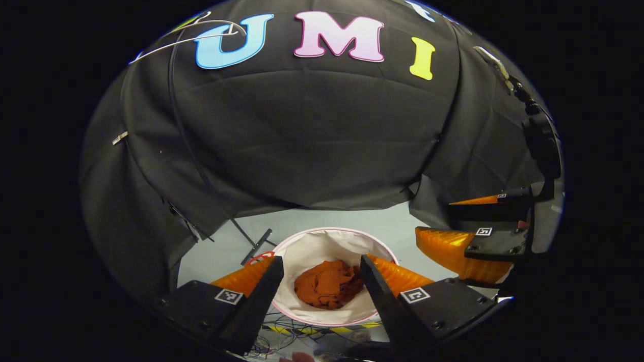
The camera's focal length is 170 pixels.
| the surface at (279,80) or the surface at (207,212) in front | The surface at (279,80) |
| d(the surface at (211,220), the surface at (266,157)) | 26.4 inches |
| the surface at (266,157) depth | 26.2 inches |
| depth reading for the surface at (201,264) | 28.1 inches |
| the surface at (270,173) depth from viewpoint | 28.9 inches |
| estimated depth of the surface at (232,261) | 30.4 inches |
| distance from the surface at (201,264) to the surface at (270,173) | 34.0 inches |
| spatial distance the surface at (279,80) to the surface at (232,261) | 42.9 inches |
